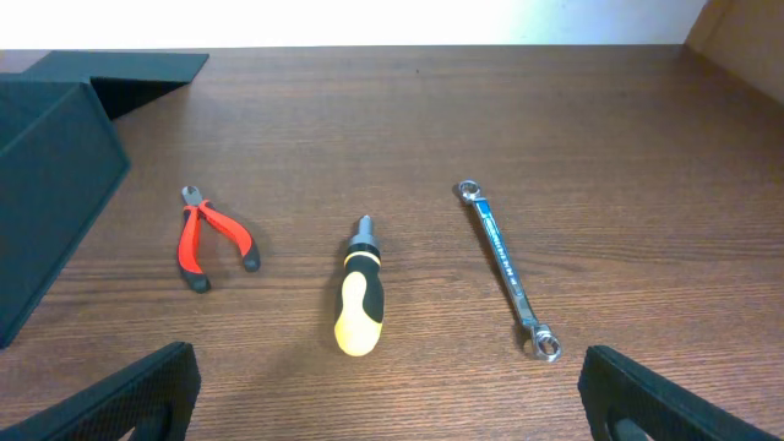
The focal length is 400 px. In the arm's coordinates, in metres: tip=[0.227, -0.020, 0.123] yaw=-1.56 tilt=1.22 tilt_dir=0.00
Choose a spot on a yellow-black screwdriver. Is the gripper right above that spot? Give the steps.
Yellow-black screwdriver: pixel (361, 300)
Going straight down, the gripper lands: below the picture
Gap right in the picture ~ -0.012 m
Gap up in the picture ~ 0.090 m
Picture right, in the arm's axes = (cos(yaw), sin(yaw)) = (cos(-1.56), sin(-1.56)) = (0.011, -1.000)
Picture up, in the arm's axes = (-sin(yaw), cos(yaw)) = (1.000, 0.011)
Move = gap right * picture right + gap up * picture up = -0.012 * (0.011, -1.000) + 0.090 * (1.000, 0.011) = (0.090, 0.013) m
Target = tip + move = (0.227, -0.020) + (0.090, 0.013) = (0.317, -0.007) m
Distance to move = sqrt(0.090**2 + 0.013**2) = 0.091 m
Lined up (within 0.02 m)? 0.091 >= 0.02, so no
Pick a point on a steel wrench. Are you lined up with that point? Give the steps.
Steel wrench: pixel (507, 270)
Going straight down, the gripper lands: below the picture
Gap right in the picture ~ 0.088 m
Gap up in the picture ~ 0.134 m
Picture right, in the arm's axes = (cos(yaw), sin(yaw)) = (cos(-1.56), sin(-1.56)) = (0.011, -1.000)
Picture up, in the arm's axes = (-sin(yaw), cos(yaw)) = (1.000, 0.011)
Move = gap right * picture right + gap up * picture up = 0.088 * (0.011, -1.000) + 0.134 * (1.000, 0.011) = (0.135, -0.087) m
Target = tip + move = (0.227, -0.020) + (0.135, -0.087) = (0.362, -0.107) m
Distance to move = sqrt(0.135**2 + (-0.087)**2) = 0.161 m
Lined up (within 0.02 m)? 0.161 >= 0.02, so no
